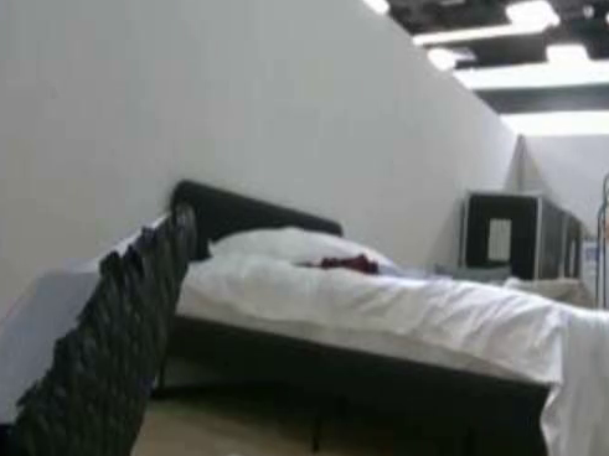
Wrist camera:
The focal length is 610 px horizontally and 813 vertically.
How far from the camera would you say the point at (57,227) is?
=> The z-distance from the camera to the point at (57,227) is 8.7 ft.
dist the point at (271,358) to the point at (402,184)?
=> The distance from the point at (271,358) to the point at (402,184) is 8.0 ft.
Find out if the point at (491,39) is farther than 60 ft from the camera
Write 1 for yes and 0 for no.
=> 0
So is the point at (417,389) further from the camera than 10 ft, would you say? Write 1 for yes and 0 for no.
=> 0
